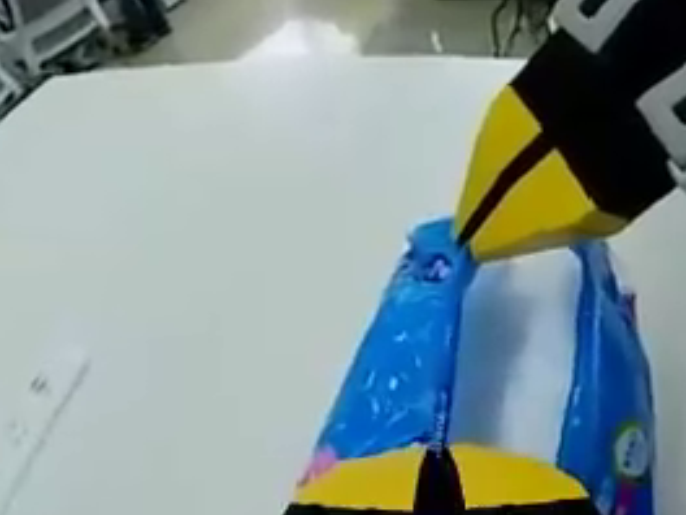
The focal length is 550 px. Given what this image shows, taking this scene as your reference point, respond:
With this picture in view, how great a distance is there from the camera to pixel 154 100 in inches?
26.84

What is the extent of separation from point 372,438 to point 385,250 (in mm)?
263

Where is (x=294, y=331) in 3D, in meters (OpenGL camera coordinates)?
(-0.032, -0.049, -0.361)

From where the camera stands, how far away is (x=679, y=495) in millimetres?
220

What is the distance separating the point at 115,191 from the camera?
1.790 feet

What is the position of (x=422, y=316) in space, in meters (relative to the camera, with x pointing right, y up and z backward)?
(0.023, -0.017, -0.159)

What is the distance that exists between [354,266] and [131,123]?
1.373 feet

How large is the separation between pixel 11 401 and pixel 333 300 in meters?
0.280

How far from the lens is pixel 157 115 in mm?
643

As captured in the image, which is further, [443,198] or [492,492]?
[443,198]

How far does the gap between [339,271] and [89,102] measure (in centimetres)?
58.0

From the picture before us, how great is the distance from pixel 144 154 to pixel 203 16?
3.252 metres

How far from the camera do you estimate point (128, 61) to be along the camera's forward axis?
123.52 inches

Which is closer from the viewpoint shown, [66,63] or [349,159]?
[349,159]

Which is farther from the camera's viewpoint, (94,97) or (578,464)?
(94,97)

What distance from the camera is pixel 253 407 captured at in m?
0.328

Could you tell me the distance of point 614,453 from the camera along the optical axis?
125 millimetres

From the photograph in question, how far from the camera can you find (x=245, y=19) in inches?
121.90

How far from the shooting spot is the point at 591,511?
7.6 cm

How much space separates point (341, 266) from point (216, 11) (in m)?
3.523

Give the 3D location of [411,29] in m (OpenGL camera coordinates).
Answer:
(0.303, 1.071, -2.428)

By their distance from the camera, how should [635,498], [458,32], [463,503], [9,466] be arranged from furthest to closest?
[458,32], [9,466], [635,498], [463,503]

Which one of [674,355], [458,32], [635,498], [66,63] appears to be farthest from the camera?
[66,63]
